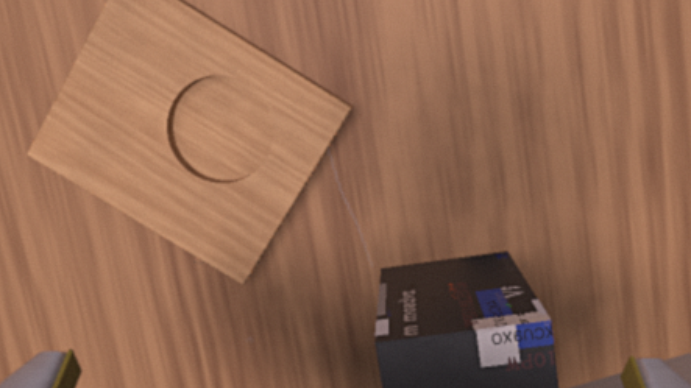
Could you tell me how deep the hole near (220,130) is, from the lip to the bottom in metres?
Approx. 0.007 m.
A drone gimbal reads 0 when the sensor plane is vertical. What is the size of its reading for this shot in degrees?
Approx. 78 degrees.
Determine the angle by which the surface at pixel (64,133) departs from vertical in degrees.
Approx. 90 degrees.
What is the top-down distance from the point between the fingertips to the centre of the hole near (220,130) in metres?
Approx. 0.066 m.
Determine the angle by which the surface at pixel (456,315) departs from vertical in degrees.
Approx. 0 degrees.
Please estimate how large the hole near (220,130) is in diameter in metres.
Approx. 0.040 m.
